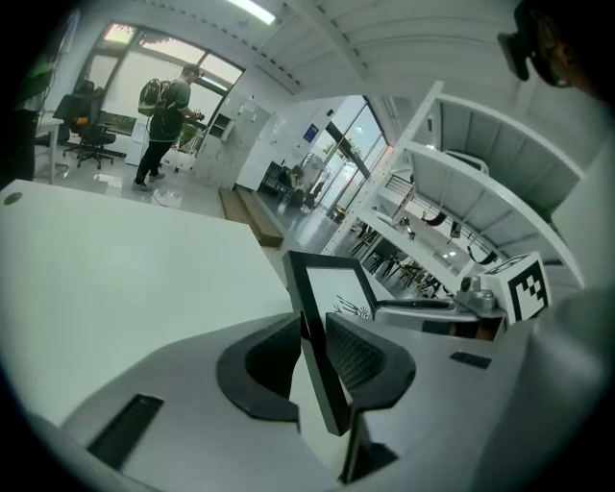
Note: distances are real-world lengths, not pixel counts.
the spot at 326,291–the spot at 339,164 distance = 5.8 metres.
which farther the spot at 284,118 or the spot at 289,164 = The spot at 289,164.
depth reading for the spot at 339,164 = 5.0 metres.
